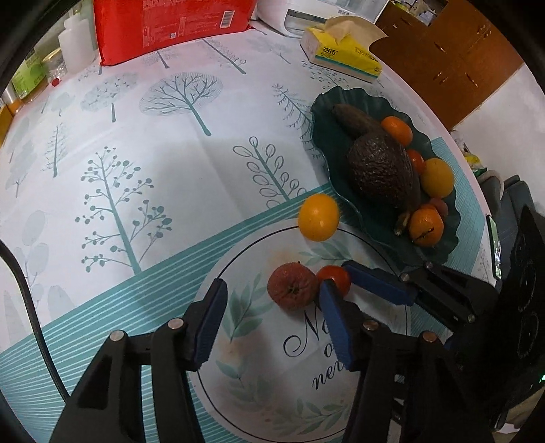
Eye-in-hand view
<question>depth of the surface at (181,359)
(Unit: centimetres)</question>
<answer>From the lens, the surface at (181,359) is about 6.2 centimetres away.</answer>
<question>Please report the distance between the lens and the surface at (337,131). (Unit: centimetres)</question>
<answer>The distance from the camera to the surface at (337,131) is 19.9 centimetres.</answer>
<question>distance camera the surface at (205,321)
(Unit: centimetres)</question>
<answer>The surface at (205,321) appears at a camera distance of 8.2 centimetres.</answer>
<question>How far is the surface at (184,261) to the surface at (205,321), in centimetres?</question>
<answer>A straight line from the surface at (184,261) to the surface at (205,321) would be 6.3 centimetres long.</answer>
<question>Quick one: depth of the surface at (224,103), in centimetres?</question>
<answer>The surface at (224,103) is at a depth of 18.6 centimetres.</answer>
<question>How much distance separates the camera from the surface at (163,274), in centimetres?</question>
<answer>From the lens, the surface at (163,274) is about 12.7 centimetres away.</answer>
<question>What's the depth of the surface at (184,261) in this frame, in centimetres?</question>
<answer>The range from the camera to the surface at (184,261) is 13.4 centimetres.</answer>
